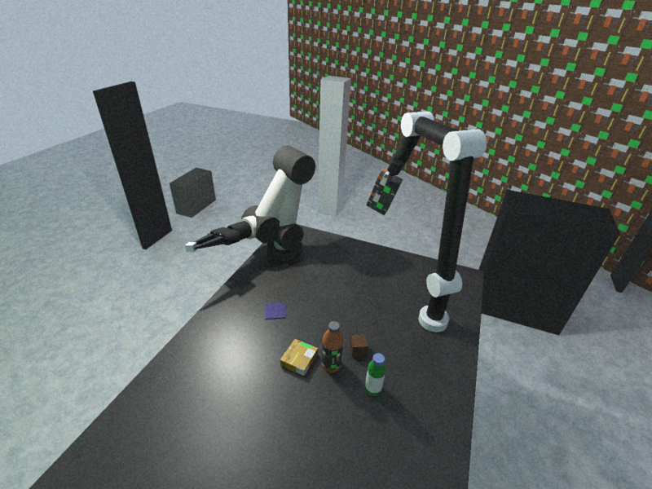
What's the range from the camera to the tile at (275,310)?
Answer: 1.26 meters
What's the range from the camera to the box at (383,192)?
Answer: 1.40 meters
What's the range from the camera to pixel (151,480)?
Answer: 0.83 meters
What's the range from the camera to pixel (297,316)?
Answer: 1.25 meters
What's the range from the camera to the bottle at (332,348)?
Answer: 1.01 meters
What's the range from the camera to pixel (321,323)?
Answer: 1.23 meters
